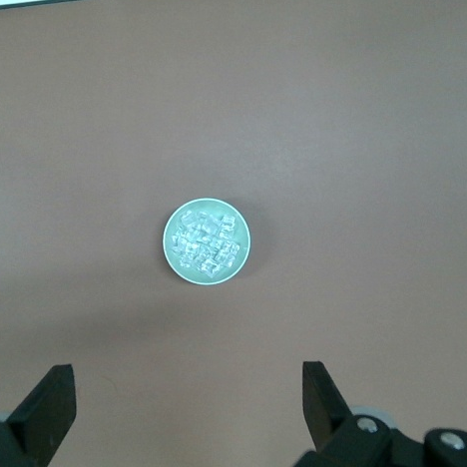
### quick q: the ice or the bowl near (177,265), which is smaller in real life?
The ice

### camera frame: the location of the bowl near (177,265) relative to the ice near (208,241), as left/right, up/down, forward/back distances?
Left: 1.9 inches, down: 1.5 inches, back: 0.3 inches

